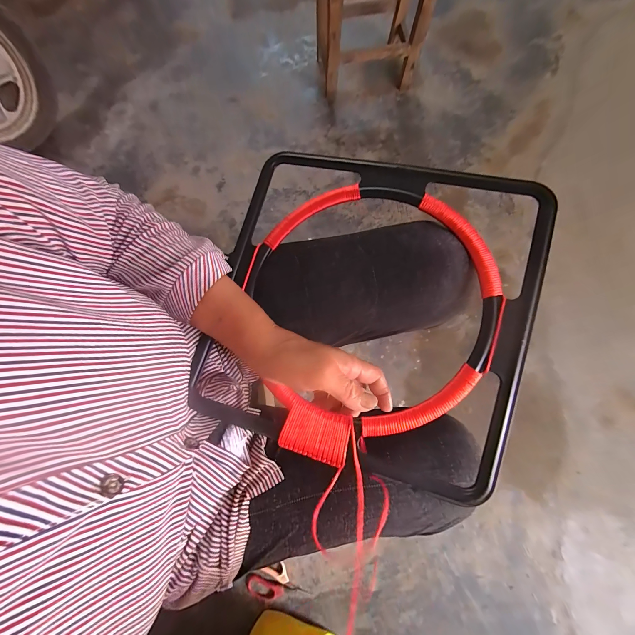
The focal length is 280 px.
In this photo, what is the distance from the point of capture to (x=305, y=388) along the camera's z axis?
0.799ft

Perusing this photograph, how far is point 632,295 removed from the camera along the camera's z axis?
825mm

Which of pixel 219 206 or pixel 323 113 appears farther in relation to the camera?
pixel 323 113

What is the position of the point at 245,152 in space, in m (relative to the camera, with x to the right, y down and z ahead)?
(-0.219, -0.506, 0.862)

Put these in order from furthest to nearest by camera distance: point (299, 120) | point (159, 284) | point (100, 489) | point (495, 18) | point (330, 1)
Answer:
1. point (495, 18)
2. point (299, 120)
3. point (330, 1)
4. point (159, 284)
5. point (100, 489)

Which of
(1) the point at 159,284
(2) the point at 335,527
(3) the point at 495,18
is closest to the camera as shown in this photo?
(1) the point at 159,284

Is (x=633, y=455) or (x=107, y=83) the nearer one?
(x=633, y=455)

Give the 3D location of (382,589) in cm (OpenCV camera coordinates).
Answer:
(14.4, 60.8, 63.0)

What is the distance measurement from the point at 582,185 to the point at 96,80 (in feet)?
5.529

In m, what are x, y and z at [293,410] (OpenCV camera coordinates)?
(-0.025, 0.097, 0.297)

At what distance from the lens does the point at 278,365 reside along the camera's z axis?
245mm

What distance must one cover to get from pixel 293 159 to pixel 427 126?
2.462 feet

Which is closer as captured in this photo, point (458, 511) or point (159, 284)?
point (159, 284)

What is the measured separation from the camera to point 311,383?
241mm

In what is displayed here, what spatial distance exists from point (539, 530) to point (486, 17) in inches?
61.22

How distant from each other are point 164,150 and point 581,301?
133.2 cm

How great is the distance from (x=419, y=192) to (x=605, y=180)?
1.127 metres

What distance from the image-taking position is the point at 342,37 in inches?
35.95

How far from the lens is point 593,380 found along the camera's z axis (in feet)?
2.393

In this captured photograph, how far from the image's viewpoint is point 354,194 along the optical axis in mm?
323

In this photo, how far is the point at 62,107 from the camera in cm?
97.8

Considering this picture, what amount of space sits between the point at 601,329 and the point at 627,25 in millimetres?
1093

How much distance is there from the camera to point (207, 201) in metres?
0.853
